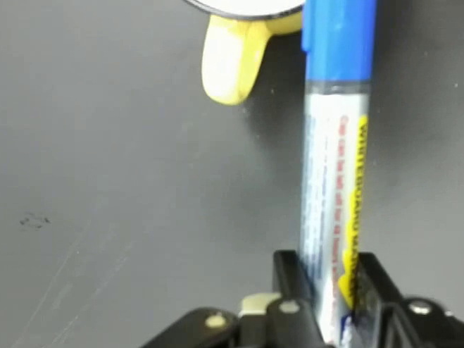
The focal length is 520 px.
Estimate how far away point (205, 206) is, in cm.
30.1
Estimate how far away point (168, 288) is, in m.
0.318
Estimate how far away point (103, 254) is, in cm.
32.0
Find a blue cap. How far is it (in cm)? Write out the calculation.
Pixel: (340, 4)
Edges: (303, 25), (374, 27)
Size in pixels = √((374 − 303)² + (27 − 25)²) = 71 px
Physical size ≈ 1.9 cm
Distance = focal length × physical size / size in pixels = 520 × 1.9 / 71 = 13.9 cm
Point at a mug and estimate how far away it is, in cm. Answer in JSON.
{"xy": [252, 1], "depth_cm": 19.3}
